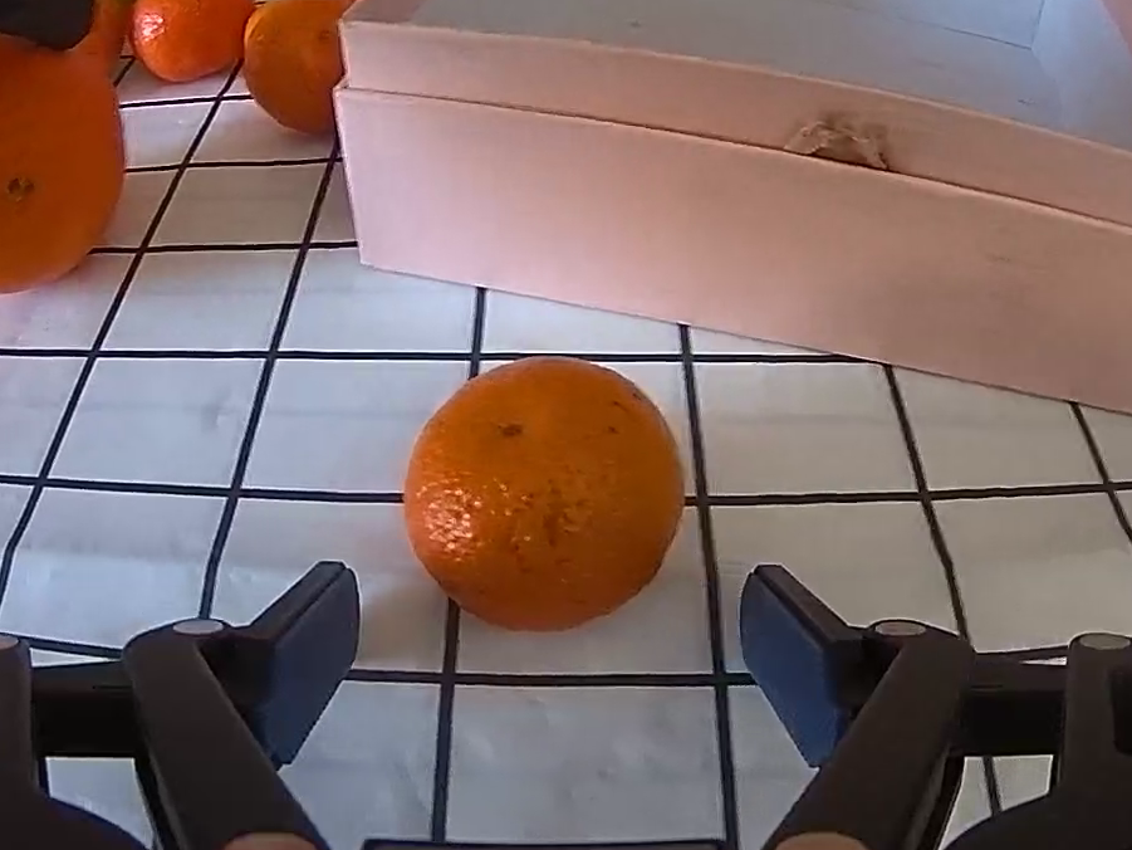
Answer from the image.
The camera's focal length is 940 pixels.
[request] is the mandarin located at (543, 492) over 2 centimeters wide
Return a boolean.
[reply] True
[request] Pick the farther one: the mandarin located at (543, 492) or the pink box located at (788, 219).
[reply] The pink box
